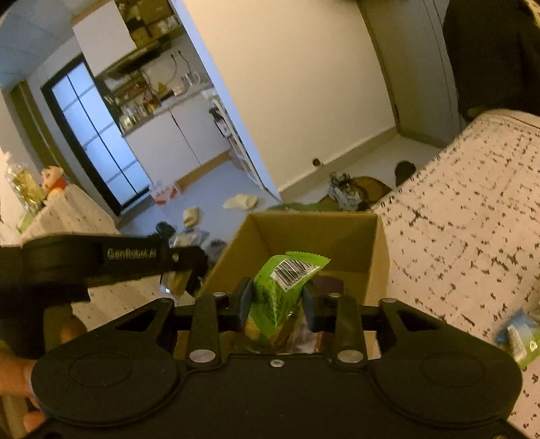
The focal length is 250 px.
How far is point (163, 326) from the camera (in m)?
0.069
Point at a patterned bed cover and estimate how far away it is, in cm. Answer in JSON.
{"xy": [462, 226], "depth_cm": 26.4}
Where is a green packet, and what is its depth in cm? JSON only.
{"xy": [278, 284], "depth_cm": 12.1}
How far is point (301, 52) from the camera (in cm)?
104.8
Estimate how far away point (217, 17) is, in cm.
83.6
